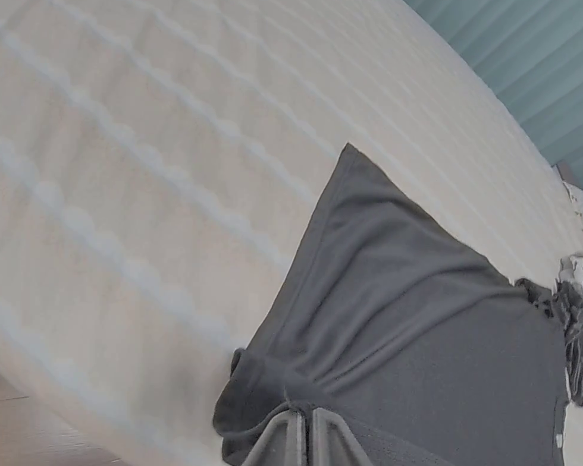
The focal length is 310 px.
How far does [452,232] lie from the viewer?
402 millimetres

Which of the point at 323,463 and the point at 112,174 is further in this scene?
the point at 112,174

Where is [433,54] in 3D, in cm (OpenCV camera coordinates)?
(41.1, -53.4, 79.4)

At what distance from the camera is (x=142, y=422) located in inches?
6.04

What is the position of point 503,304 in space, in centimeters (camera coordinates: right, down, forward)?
(30.7, 10.0, 38.1)

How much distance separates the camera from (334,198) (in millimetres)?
301

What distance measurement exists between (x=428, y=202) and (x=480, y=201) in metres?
0.18

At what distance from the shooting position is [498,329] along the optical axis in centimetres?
35.3

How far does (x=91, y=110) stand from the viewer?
21.8cm

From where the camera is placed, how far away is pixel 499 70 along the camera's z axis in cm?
126.7

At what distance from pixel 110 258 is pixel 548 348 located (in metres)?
0.64

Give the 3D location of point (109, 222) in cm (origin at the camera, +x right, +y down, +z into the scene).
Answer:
(-12.3, -0.9, 19.2)

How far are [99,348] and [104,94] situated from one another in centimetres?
20.4

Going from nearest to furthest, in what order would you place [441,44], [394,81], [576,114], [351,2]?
[394,81] → [351,2] → [441,44] → [576,114]

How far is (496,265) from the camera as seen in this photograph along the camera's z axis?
0.44m

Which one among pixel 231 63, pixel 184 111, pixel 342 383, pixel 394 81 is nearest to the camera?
pixel 342 383

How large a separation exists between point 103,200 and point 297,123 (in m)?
0.21

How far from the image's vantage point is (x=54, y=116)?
19.8 centimetres

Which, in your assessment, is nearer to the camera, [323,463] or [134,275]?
[323,463]

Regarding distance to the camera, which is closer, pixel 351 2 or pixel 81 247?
pixel 81 247

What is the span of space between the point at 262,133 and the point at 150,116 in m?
0.11

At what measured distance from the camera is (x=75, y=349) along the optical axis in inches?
5.93

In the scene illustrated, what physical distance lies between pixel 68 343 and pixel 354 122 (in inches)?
15.10
